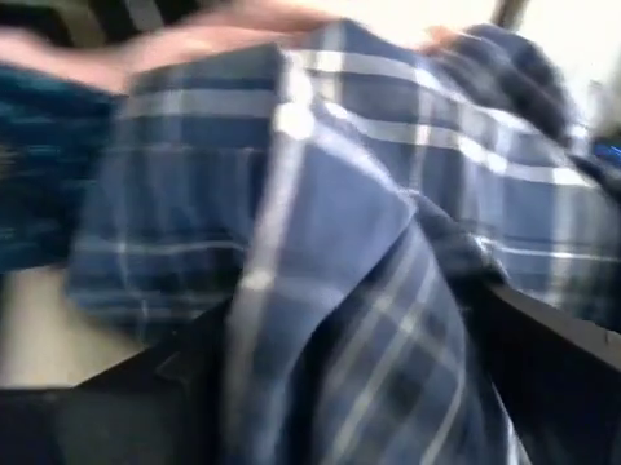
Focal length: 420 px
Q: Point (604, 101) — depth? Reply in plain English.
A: The z-distance from the camera to point (604, 101) is 89.0 inches.
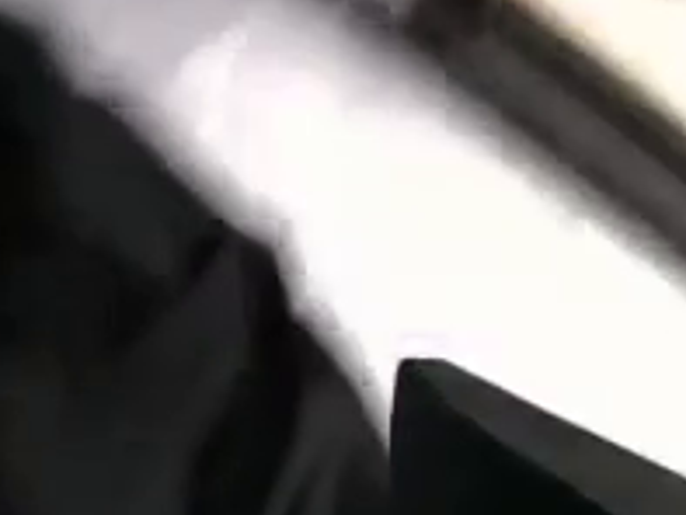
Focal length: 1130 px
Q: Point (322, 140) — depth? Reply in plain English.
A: The z-distance from the camera to point (322, 140) is 15.5 inches.
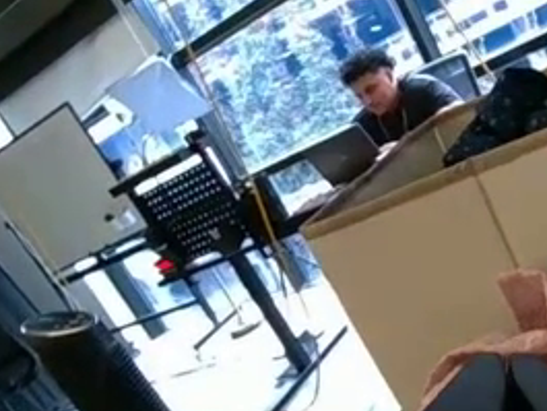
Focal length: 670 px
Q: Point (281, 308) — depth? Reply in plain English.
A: The z-distance from the camera to point (281, 308) is 136.7 inches.
